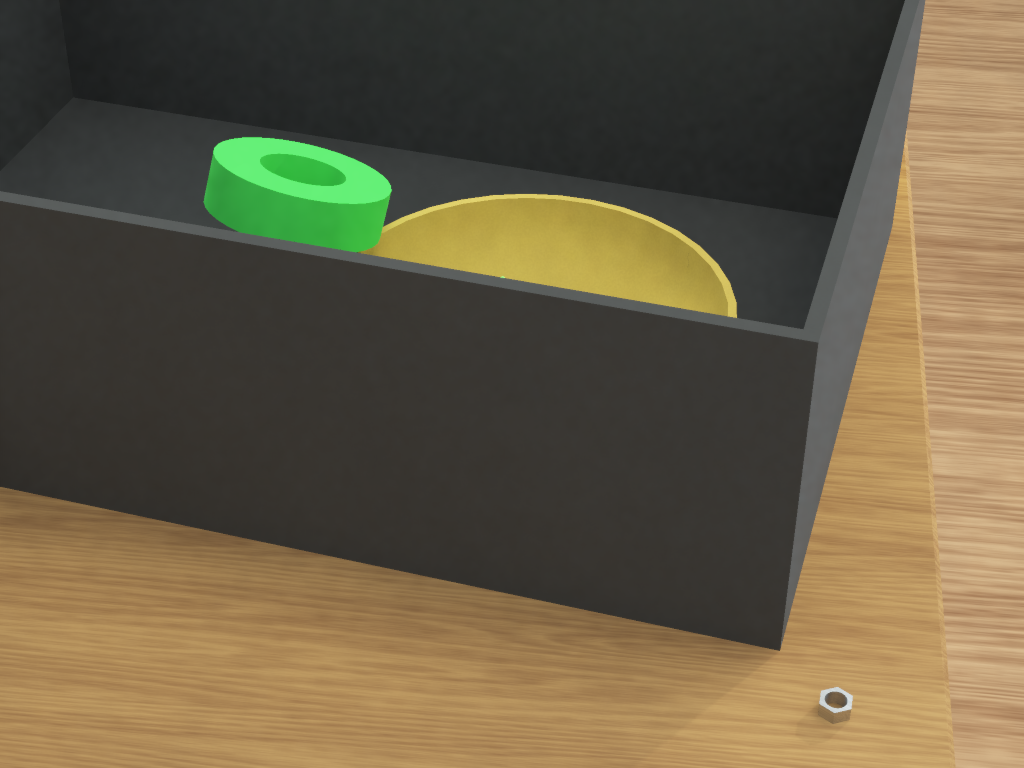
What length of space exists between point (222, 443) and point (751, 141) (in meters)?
0.284

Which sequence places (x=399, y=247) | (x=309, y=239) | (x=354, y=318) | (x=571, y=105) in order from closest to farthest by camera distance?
(x=354, y=318) → (x=309, y=239) → (x=399, y=247) → (x=571, y=105)

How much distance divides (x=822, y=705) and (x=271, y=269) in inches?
8.33

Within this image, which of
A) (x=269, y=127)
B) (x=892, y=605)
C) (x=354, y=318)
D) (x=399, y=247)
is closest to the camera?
(x=354, y=318)

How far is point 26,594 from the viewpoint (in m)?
0.627

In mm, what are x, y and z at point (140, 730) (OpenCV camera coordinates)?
(-112, 104, 580)

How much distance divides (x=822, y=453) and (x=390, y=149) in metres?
0.293

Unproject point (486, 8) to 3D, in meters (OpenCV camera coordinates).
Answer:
(-0.011, -0.155, 0.797)

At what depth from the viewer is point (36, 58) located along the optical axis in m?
0.847

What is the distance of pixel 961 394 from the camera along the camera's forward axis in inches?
86.44

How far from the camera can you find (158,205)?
0.812m

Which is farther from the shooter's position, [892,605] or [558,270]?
[558,270]

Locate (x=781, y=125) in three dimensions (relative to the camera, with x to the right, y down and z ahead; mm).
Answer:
(110, -106, 789)

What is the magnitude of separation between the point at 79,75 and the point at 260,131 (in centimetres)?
9.0

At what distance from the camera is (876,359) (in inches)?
28.83

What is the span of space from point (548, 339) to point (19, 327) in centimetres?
18.0

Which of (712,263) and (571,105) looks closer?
(712,263)

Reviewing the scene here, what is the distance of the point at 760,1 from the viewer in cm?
75.9

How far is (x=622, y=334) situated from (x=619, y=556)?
3.35 inches

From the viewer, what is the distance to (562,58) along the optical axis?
2.625 ft

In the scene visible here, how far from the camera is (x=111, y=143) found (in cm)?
85.3

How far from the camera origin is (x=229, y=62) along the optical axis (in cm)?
85.0
